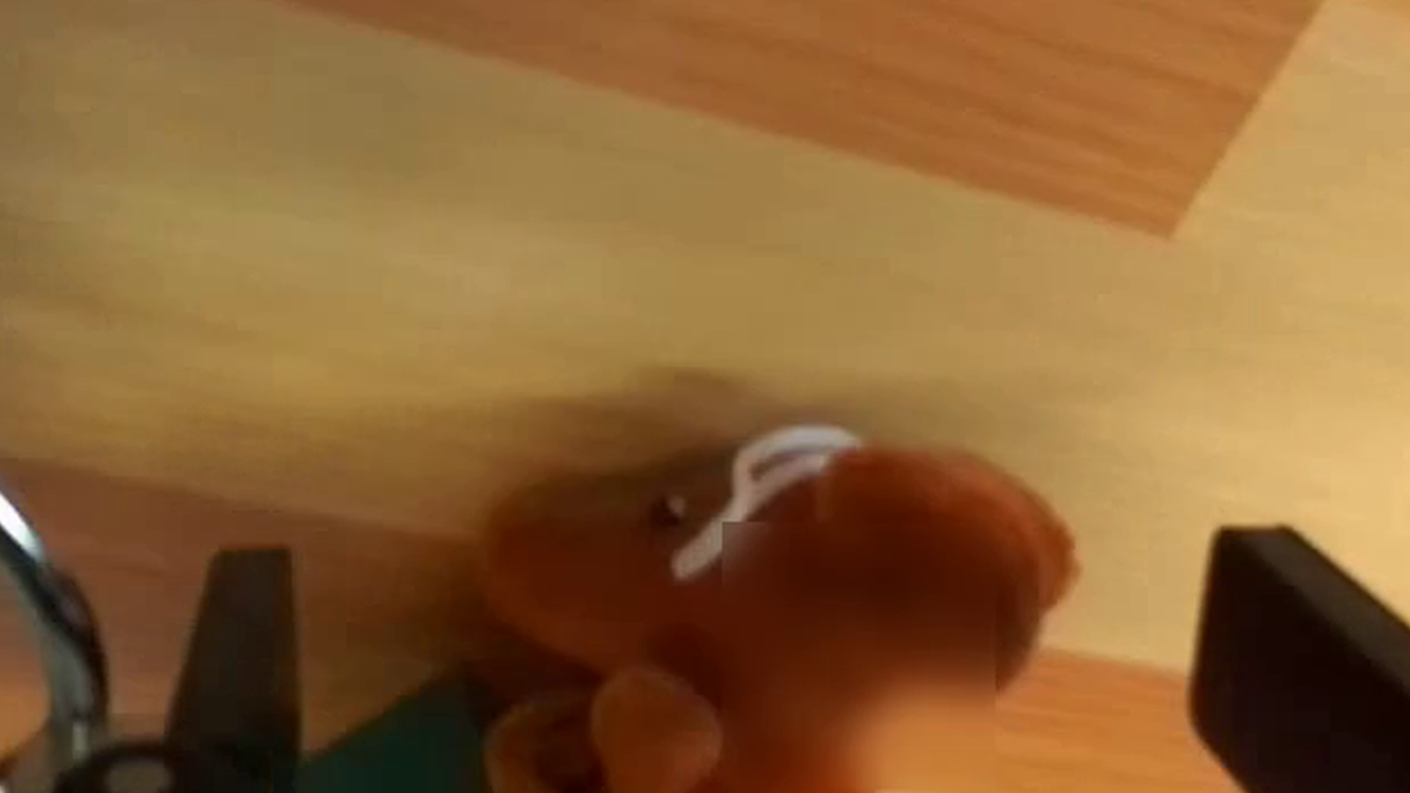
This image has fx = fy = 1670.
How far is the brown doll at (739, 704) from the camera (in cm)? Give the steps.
Physical span ≈ 6.1 cm
Edge pixels: (488, 762), (1035, 638)
Apparent span = √((1035 − 488)² + (762 − 638)²) = 561 px
Distance = focal length × physical span / apparent span = 1670 × 6.1 / 561 = 18.2 cm
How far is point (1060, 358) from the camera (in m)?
0.195
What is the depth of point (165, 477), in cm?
18.9
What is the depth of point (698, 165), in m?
0.175
